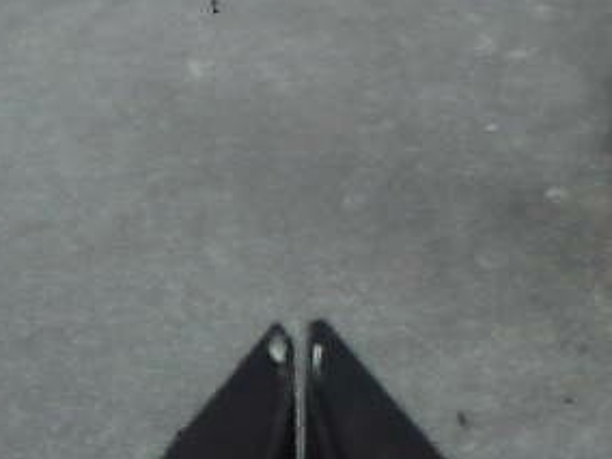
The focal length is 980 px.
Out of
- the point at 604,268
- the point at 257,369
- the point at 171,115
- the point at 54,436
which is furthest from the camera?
the point at 171,115

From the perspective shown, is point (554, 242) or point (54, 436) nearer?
point (54, 436)

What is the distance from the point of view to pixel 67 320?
30.0 cm

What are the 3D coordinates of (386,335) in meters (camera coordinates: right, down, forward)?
(0.023, 0.030, 0.286)

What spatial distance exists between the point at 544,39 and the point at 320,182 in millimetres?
131

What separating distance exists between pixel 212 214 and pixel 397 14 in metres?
0.153

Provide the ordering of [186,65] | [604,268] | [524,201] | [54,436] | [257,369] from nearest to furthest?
[257,369]
[54,436]
[604,268]
[524,201]
[186,65]

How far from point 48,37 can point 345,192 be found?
0.181 m

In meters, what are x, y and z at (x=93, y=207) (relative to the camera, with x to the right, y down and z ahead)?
(-0.074, -0.008, 0.340)

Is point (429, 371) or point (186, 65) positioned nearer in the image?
point (429, 371)

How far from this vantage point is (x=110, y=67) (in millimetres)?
413

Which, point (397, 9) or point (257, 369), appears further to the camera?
point (397, 9)

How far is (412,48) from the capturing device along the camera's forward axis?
1.338 ft

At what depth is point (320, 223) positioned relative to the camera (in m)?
0.325

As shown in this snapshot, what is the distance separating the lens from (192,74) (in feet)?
1.329

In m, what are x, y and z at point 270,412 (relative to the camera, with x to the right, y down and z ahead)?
(-0.004, 0.018, 0.100)

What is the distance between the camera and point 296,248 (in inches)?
12.47

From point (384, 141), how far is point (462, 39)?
0.081 meters

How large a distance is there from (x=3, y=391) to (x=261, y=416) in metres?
0.201

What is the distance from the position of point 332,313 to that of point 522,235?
0.222ft

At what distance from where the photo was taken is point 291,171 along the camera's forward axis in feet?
1.143

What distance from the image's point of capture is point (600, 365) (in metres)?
0.272

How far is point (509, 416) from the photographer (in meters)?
0.261
